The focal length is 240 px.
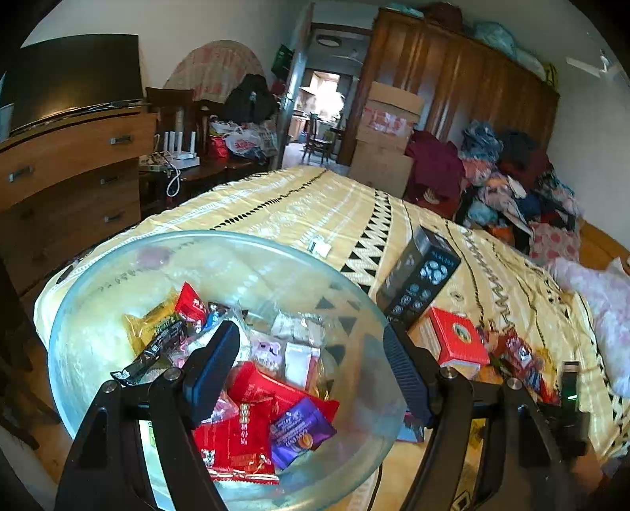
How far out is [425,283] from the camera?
0.406 metres

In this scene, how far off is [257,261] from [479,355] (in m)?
0.332

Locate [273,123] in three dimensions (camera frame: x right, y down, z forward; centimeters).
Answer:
(-37.6, -121.7, 197.4)

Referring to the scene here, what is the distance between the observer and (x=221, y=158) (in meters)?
1.633

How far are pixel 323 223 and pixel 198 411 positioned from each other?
70.9cm

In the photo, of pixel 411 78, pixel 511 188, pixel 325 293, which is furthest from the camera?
pixel 411 78

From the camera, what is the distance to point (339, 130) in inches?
173.07

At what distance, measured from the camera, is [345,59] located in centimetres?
348.2

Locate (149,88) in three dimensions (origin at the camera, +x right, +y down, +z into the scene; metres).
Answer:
(-0.984, -1.010, 0.934)

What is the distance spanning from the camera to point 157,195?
117.6cm

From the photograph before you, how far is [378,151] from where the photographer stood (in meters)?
1.613

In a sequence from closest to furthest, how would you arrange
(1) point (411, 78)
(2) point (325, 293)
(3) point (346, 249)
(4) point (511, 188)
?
1. (2) point (325, 293)
2. (3) point (346, 249)
3. (4) point (511, 188)
4. (1) point (411, 78)

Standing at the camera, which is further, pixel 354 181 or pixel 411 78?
pixel 411 78

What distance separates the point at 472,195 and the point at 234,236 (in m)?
1.845

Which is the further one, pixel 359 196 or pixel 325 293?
pixel 359 196

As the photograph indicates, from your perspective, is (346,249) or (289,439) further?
(346,249)

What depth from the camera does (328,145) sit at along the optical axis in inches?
181.44

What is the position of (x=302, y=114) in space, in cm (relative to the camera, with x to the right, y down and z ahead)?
(-28.9, -333.8, 503.4)

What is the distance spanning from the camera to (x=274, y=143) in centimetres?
203.0

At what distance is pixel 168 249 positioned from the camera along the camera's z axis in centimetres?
29.1

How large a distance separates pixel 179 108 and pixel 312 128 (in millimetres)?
3860

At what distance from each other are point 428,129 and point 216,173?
1768mm

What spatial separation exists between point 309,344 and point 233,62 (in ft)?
7.422
